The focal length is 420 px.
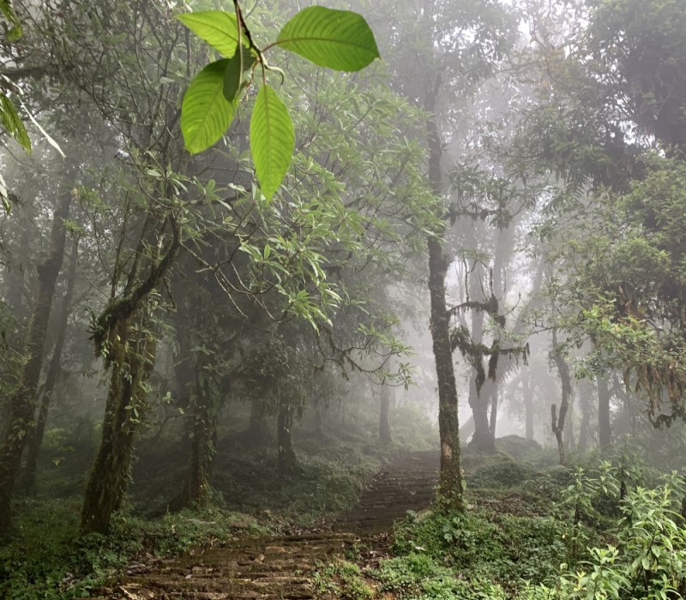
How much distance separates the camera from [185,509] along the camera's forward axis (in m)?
7.04

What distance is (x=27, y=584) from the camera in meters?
4.17

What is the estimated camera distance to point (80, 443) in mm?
10586

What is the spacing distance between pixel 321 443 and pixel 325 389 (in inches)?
164

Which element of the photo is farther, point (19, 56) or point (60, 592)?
point (19, 56)

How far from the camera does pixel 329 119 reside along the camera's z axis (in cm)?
855

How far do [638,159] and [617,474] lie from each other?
22.7ft

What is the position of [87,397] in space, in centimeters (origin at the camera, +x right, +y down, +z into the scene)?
(-894, 341, 1484)

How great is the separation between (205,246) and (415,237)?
4.24 meters

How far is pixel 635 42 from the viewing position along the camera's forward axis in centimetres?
988

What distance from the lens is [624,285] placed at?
8.54 meters

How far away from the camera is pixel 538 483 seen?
10.1 m

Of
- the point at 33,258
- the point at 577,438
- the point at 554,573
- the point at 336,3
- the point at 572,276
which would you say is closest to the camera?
the point at 554,573

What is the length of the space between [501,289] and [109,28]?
798 inches

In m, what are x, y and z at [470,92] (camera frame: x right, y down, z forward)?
(3.70, -6.03, 12.28)

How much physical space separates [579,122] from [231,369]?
10.2m

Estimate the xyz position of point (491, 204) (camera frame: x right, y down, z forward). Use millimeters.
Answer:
(3694, -2374, 10508)

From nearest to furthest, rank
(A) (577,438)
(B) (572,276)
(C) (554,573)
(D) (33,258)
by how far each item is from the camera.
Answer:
(C) (554,573), (B) (572,276), (D) (33,258), (A) (577,438)

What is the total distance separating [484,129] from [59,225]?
17911 millimetres

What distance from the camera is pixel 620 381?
17719 mm

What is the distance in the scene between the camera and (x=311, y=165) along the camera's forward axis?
461 centimetres

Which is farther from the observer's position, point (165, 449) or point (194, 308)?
point (165, 449)
